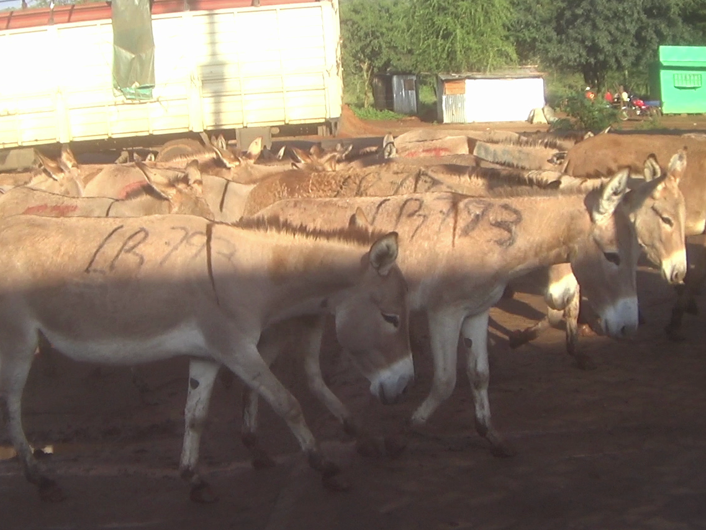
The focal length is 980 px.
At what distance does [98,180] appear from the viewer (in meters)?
11.7

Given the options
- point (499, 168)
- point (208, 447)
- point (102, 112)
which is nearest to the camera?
point (208, 447)

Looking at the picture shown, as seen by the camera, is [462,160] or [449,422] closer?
[449,422]

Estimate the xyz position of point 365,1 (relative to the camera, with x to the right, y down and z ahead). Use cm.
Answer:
(66, -1408, 5245)

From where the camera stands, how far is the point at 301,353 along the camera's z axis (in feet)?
21.4

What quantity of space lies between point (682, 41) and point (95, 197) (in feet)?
132

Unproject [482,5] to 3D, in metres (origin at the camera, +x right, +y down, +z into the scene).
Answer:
(6.19, -12.39, 46.82)

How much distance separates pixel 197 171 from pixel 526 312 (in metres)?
3.77

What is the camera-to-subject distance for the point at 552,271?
764 centimetres

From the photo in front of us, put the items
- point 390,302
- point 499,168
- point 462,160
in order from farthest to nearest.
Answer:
point 462,160 > point 499,168 > point 390,302

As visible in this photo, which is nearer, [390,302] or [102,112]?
[390,302]

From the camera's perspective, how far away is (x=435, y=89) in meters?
45.5

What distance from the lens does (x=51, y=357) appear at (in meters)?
9.05

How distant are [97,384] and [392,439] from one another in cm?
354

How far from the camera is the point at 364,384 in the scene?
316 inches

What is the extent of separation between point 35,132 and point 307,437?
15.3 metres

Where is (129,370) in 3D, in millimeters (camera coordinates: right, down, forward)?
(-1958, 925, 8578)

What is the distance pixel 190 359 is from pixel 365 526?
5.01 feet

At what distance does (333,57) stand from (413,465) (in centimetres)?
1384

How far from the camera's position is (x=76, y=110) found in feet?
62.8

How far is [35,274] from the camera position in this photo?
5954 mm

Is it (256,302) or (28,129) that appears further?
(28,129)

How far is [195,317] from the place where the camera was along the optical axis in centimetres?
572
